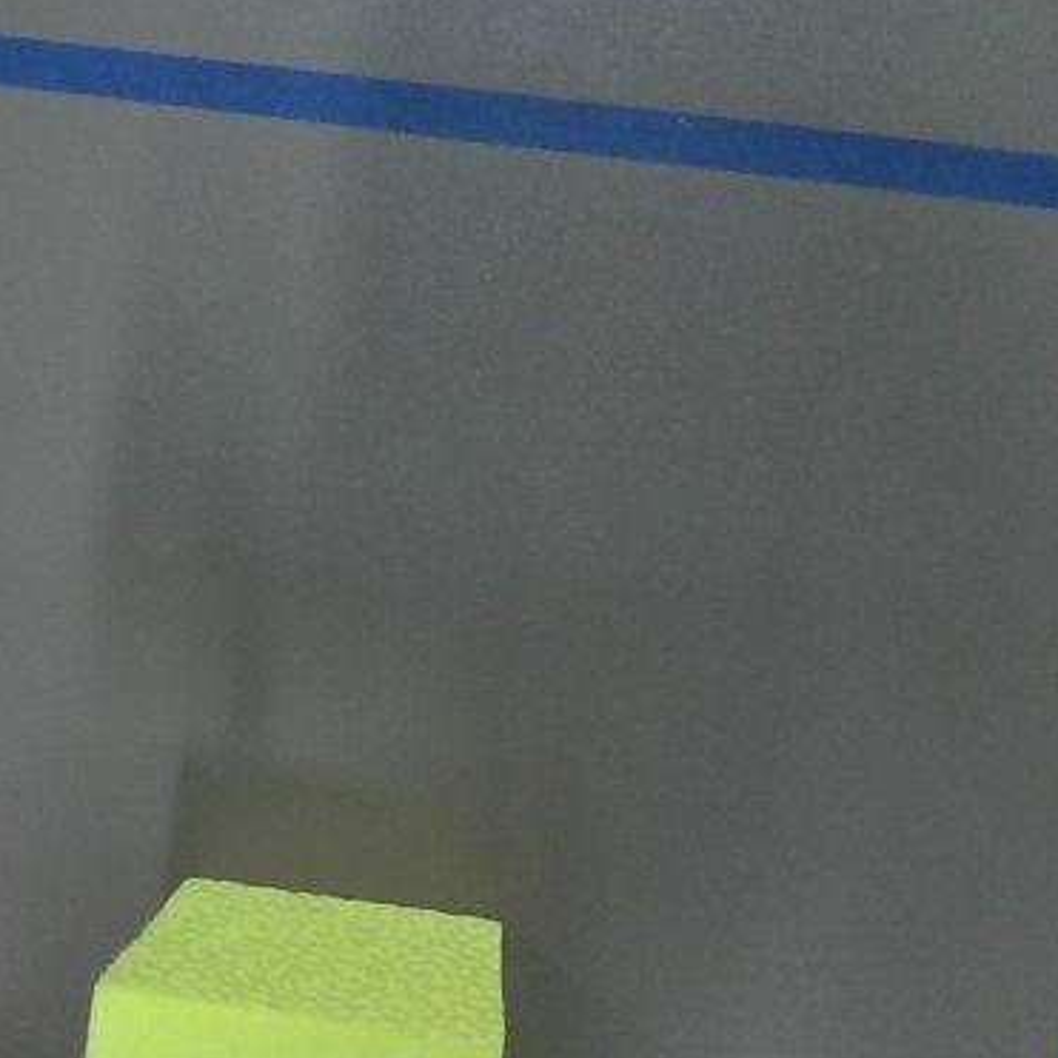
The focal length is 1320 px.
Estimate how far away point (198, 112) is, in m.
0.261
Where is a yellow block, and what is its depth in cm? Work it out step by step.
Position in the image: (300, 1030)
Opposite edges: (89, 1025), (506, 1025)
Size in the image = 506 - 89 = 417 px
Physical size: about 6.1 cm
Distance = focal length * physical size / size in the image = 1320 * 6.1 / 417 = 19.3 cm
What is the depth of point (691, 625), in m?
0.250
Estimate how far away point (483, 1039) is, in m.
0.190
